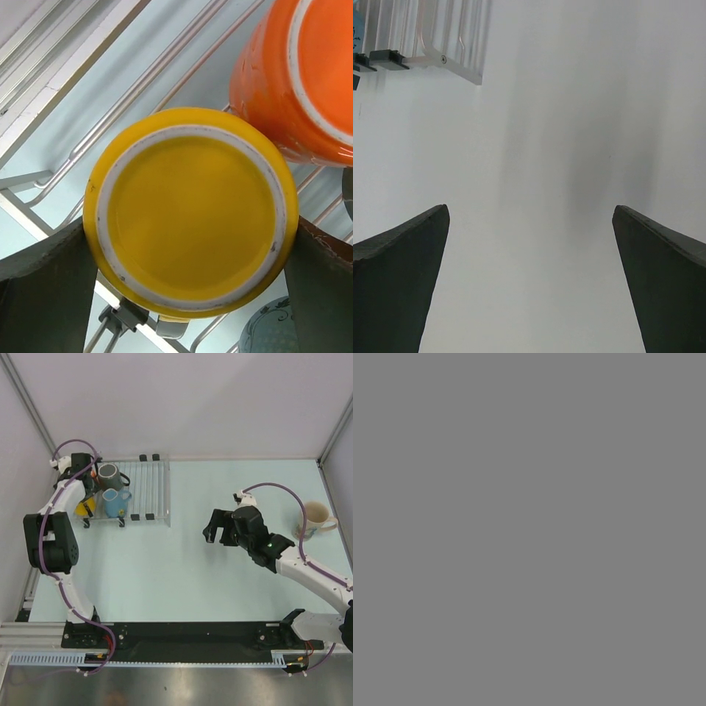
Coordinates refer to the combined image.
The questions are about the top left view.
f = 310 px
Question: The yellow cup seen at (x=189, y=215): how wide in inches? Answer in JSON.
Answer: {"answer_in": 3.2}

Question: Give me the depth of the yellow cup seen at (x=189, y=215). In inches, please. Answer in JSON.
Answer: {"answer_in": 4.6}

